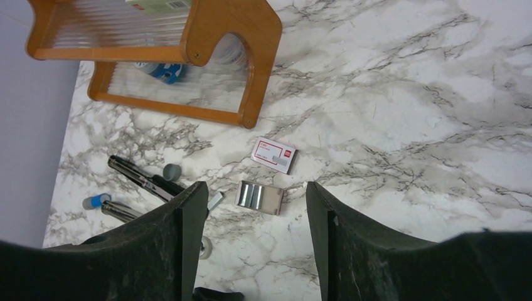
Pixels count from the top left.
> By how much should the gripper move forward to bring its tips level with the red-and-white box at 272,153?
Roughly 181 mm.
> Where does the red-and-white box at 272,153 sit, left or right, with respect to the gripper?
Right.
